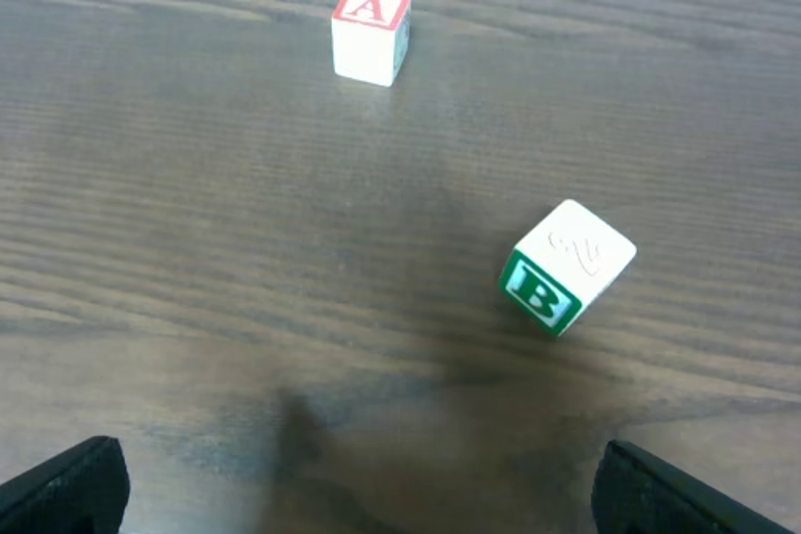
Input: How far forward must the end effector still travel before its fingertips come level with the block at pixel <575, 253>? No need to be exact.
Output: 9 centimetres.
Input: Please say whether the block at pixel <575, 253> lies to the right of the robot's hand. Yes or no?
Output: Yes.
